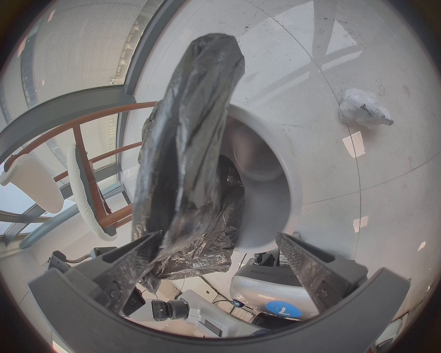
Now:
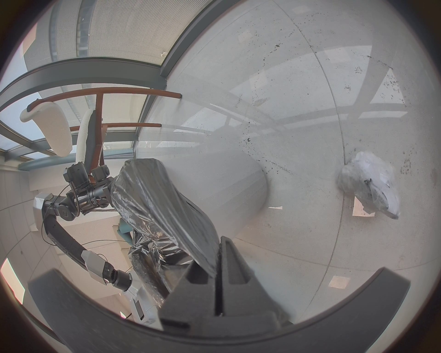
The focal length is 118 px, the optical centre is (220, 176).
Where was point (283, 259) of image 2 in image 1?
[322, 204]
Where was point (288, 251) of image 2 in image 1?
[324, 195]
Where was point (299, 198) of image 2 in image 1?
[315, 144]
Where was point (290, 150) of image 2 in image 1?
[293, 108]
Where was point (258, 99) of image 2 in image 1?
[247, 76]
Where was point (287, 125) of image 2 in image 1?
[282, 89]
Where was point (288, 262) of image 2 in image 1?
[328, 205]
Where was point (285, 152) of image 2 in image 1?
[289, 112]
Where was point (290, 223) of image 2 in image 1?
[316, 170]
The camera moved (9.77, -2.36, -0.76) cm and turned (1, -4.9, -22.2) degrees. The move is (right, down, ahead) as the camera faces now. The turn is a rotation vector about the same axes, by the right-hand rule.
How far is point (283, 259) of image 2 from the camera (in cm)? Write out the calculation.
Match in image 1: (322, 204)
Lens distortion: too large to triangulate
Estimated depth ≈ 25.5 cm
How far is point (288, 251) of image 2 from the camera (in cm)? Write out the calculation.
Match in image 1: (324, 195)
Lens distortion: too large to triangulate
Estimated depth ≈ 24.6 cm
